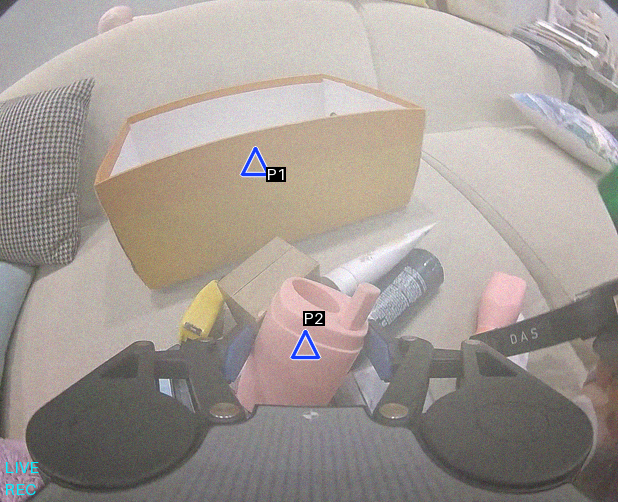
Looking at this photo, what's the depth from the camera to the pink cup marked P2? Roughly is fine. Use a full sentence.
Along the camera's viewing axis, the pink cup marked P2 is 106 millimeters out.
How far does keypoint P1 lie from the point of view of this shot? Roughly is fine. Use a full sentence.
The range from the camera to keypoint P1 is 180 millimeters.
